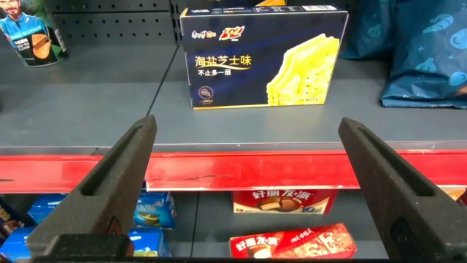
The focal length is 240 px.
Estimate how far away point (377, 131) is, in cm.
25.9
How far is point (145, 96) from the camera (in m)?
0.316
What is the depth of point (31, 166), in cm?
24.1
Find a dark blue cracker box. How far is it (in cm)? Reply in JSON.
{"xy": [151, 247], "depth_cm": 45.6}
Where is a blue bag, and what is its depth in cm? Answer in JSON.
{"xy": [427, 83], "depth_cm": 27.4}
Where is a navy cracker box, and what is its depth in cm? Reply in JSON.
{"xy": [261, 50], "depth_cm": 26.4}
